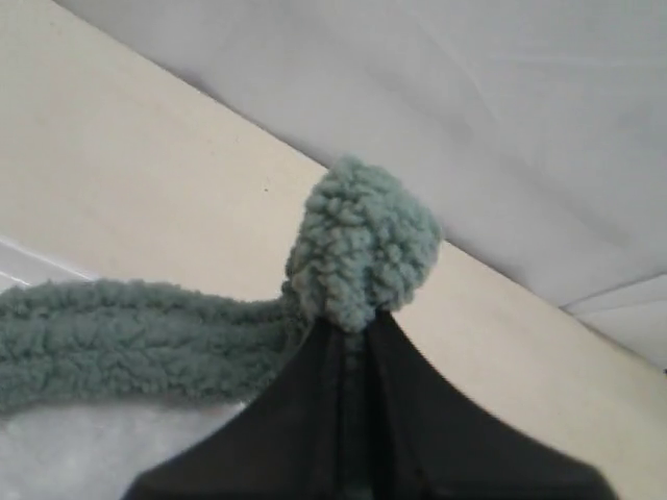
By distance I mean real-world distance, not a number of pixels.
the point at [578, 283] / the point at [232, 425] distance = 597 millimetres
the point at [485, 357] / the point at [603, 439] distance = 169 millimetres
the point at [197, 113] / the point at [320, 22] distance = 137 millimetres
the point at [467, 318] range from camera = 520 millimetres
the point at [578, 283] camera range = 589 millimetres
viewer distance to the point at [485, 357] = 505 millimetres
